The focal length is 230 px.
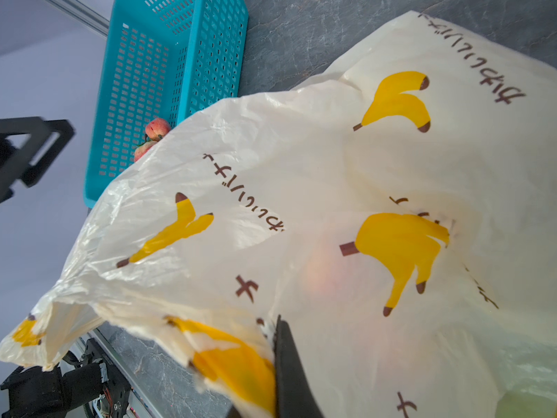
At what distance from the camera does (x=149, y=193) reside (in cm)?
12.5

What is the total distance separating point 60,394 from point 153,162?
0.512 metres

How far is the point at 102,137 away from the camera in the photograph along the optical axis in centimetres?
38.4

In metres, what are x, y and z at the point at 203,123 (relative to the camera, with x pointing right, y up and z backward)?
(-0.049, 0.052, -0.149)

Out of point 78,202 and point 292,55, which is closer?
point 292,55

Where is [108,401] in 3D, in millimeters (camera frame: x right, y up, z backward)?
(-330, -347, -456)

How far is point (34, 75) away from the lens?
549 millimetres

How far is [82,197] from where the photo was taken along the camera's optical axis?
2.142 ft

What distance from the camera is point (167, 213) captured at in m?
0.121

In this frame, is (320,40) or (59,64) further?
(59,64)

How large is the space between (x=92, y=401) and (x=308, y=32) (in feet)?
2.471

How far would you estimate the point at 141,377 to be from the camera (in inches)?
16.75

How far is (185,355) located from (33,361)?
104mm

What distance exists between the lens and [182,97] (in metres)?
0.242

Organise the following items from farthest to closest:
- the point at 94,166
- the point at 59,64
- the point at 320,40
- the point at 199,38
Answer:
1. the point at 59,64
2. the point at 94,166
3. the point at 320,40
4. the point at 199,38

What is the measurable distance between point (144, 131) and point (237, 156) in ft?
1.248

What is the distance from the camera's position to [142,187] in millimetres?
127

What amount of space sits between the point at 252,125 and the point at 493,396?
20.5cm

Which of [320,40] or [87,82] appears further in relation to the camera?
[87,82]

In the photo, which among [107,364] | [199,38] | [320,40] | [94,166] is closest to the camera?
[199,38]

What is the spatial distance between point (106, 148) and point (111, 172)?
1.52 inches

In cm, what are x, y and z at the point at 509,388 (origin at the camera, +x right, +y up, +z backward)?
(13.4, -9.8, -14.3)

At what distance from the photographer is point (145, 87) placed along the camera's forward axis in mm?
425
